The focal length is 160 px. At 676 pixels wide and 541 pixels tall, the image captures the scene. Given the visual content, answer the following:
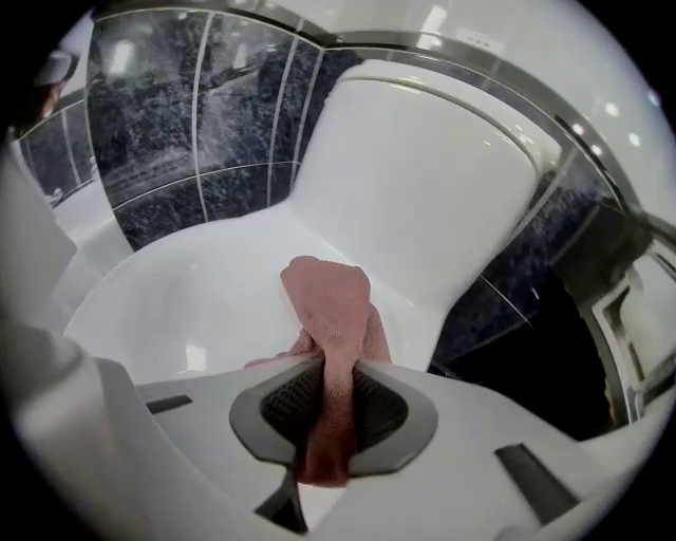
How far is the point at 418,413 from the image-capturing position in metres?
0.04

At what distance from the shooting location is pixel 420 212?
0.602 feet

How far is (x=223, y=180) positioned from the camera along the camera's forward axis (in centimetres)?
35.5

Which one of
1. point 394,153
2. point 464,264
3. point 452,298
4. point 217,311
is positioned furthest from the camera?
point 452,298

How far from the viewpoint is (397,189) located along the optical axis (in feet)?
0.61

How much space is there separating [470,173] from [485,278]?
1.089 ft

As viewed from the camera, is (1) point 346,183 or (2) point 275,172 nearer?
(1) point 346,183

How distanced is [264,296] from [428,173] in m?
0.23

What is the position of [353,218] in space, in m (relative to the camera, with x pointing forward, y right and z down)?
(0.236, 0.020, -0.087)

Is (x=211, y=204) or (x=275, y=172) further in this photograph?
(x=275, y=172)

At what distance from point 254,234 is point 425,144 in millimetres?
259

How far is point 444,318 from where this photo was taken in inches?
10.12

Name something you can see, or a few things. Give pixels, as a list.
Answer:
- pink cloth [329, 305]

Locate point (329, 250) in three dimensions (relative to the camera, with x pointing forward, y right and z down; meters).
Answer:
(0.263, -0.018, -0.039)

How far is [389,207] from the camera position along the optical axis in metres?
0.20

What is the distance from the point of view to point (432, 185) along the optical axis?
0.529ft

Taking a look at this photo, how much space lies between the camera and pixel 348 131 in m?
0.18

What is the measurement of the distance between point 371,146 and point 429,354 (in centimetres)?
30.3
